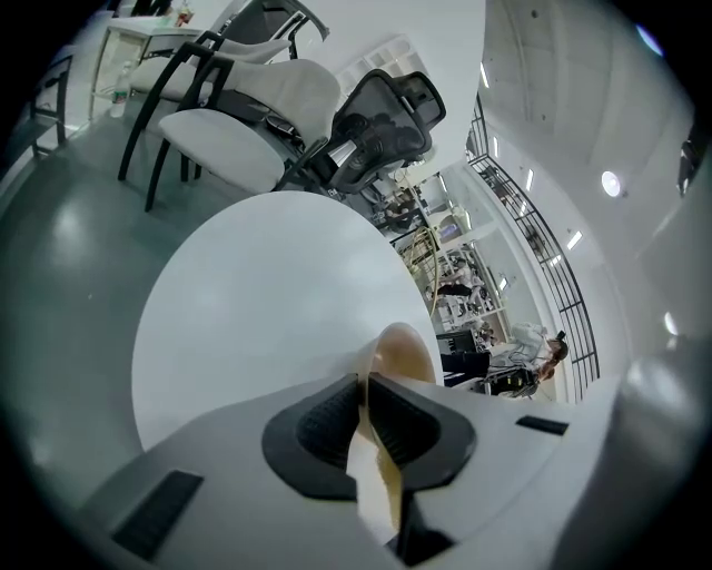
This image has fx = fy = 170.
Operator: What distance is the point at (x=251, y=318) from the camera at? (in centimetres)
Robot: It's roughly 10 cm from the lens.
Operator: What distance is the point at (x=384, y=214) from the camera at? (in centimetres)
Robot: It's roughly 283 cm from the lens.
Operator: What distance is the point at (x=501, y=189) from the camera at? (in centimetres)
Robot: It's roughly 338 cm from the lens.
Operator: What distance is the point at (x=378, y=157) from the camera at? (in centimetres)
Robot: It's roughly 87 cm from the lens.
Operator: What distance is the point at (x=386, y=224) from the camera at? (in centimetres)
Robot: It's roughly 170 cm from the lens.
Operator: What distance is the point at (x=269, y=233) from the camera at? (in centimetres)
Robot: It's roughly 13 cm from the lens.
